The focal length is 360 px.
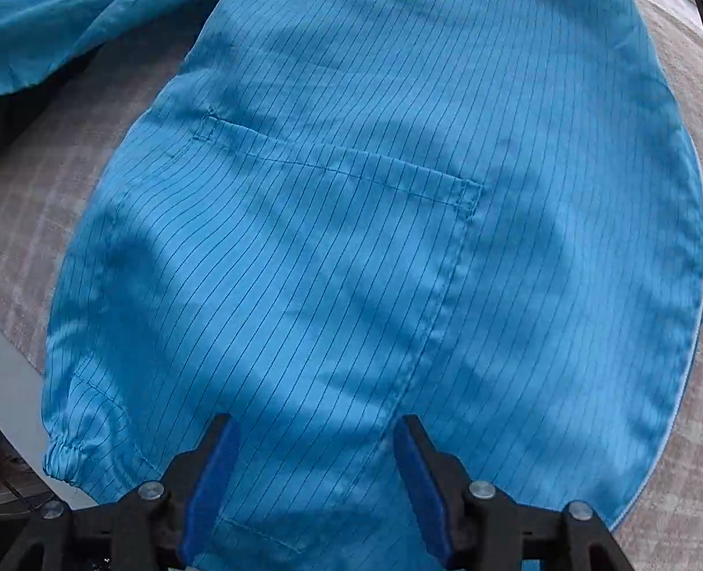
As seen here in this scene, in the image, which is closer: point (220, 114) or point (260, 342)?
point (260, 342)

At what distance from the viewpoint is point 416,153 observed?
0.141 m

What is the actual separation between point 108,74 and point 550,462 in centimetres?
43.5

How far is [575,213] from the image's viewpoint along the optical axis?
0.427 feet

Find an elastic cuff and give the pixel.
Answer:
(69, 455)

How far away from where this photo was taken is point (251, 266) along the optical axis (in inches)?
5.61

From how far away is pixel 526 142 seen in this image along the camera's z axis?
136mm

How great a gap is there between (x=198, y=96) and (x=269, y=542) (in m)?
0.235

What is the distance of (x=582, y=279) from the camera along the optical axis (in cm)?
12.4

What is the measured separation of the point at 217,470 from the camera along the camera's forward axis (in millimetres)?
85

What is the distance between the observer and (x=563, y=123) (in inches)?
5.57

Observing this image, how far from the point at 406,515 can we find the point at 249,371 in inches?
3.32

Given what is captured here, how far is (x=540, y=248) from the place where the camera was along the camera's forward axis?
125 millimetres

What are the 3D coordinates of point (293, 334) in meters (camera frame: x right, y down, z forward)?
(-0.022, 0.018, 0.132)

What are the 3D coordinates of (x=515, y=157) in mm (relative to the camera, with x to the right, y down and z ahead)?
(70, -56, 133)

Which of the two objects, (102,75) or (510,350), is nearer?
(510,350)

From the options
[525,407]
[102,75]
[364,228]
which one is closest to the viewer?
[525,407]

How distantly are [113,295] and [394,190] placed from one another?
0.143 metres
